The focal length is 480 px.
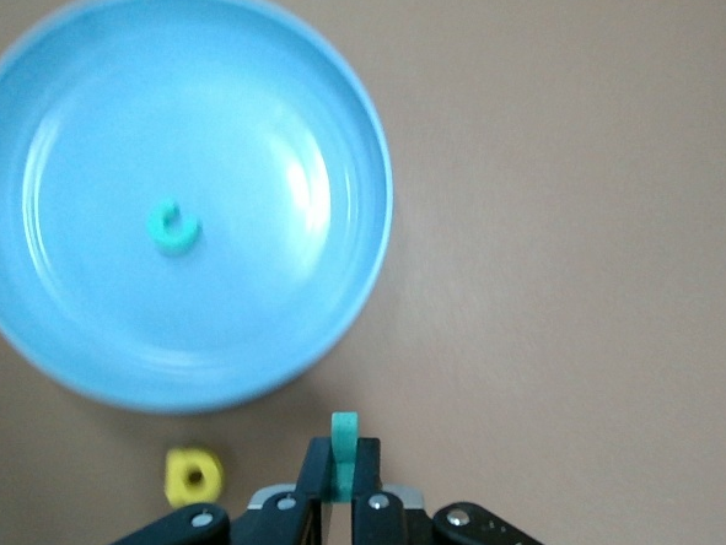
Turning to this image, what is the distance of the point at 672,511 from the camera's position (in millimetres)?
245

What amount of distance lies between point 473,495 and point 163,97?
0.259 m

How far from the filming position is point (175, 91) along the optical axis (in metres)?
0.245

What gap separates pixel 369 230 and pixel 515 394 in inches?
4.54

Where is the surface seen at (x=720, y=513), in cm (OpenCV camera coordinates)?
(19.2, 13.0, 24.6)

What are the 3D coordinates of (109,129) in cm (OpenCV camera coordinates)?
(-12.7, -7.2, 24.2)

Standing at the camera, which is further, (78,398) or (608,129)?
(608,129)

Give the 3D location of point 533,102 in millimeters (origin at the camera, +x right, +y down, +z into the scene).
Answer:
(92, -92, 257)

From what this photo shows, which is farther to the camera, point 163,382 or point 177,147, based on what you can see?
point 177,147

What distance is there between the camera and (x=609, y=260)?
0.830ft

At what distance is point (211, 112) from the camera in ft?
0.806

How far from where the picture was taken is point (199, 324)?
238 millimetres

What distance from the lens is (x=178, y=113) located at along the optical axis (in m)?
0.245

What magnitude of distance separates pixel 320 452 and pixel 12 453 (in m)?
0.183

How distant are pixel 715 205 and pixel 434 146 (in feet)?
0.521

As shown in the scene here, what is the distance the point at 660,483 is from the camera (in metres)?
0.246

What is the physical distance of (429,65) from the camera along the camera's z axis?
0.257 meters

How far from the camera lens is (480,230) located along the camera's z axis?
25.2 centimetres

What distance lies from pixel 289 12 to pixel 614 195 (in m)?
0.200

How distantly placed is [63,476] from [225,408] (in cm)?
8.6
